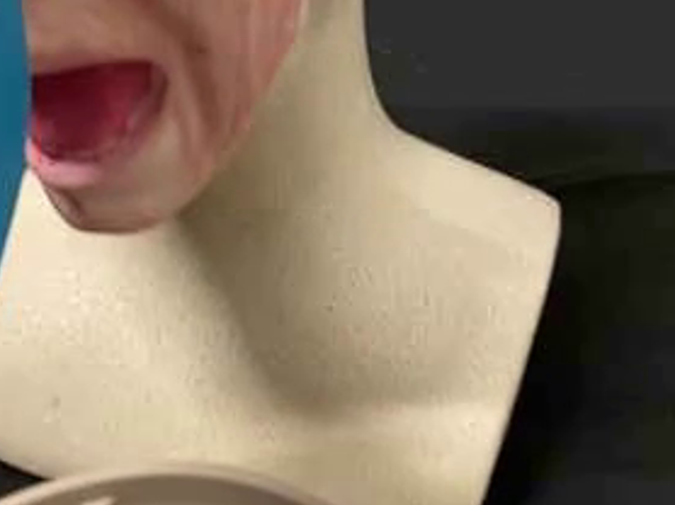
**What's the straight distance from the surface at (x=195, y=370) over to the surface at (x=532, y=350)? In m, please.**
Estimated: 0.133 m.

**What distance is the surface at (x=35, y=234) from the camera at? In m, please.**
Looks like 0.388 m.

**What's the range from the camera to the surface at (x=195, y=370)? In m, please.**
Approximately 0.350 m.

**How far is the surface at (x=651, y=336) from where the picture was taken? In m, please.**
Roughly 0.406 m.

